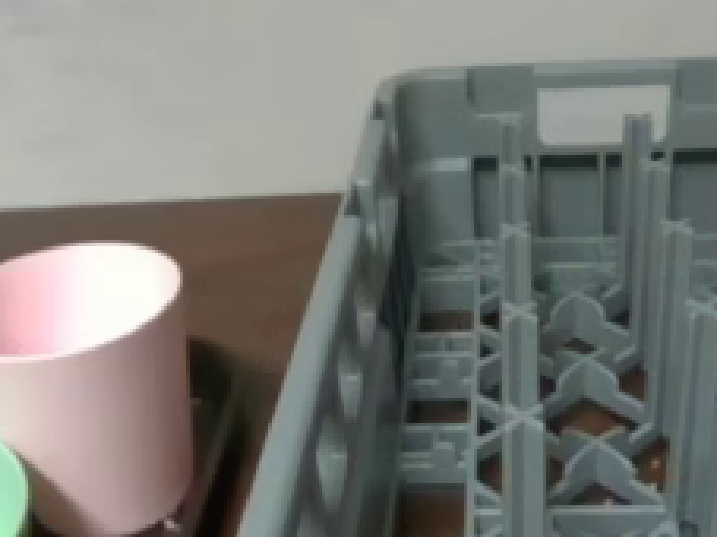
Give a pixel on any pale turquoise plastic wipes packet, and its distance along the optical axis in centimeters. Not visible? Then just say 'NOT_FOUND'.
NOT_FOUND
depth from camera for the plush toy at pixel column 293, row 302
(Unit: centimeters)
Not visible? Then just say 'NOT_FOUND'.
NOT_FOUND
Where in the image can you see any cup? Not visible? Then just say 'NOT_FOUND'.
column 80, row 386
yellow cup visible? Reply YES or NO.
NO
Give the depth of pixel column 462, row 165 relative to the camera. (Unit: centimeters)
49.3 cm
